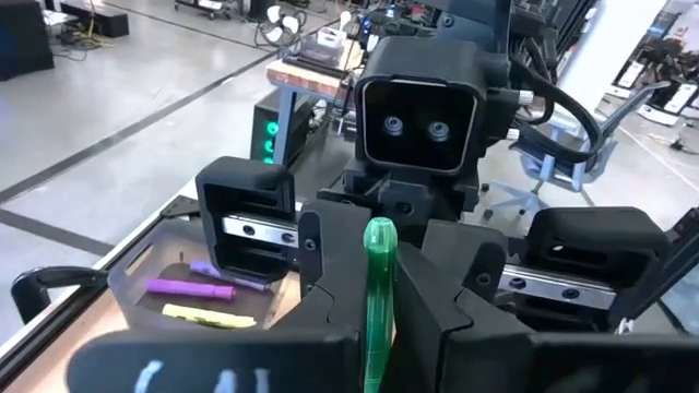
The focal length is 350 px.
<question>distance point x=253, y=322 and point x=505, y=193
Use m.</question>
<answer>About 2.322 meters, straight-line.</answer>
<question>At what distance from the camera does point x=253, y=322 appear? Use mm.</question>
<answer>490 millimeters, roughly.</answer>
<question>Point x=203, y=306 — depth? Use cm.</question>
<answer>The depth is 49.7 centimeters.</answer>
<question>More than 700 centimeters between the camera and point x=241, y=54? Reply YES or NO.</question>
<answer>NO</answer>
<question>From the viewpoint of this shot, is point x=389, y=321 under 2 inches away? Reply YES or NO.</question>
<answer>NO</answer>
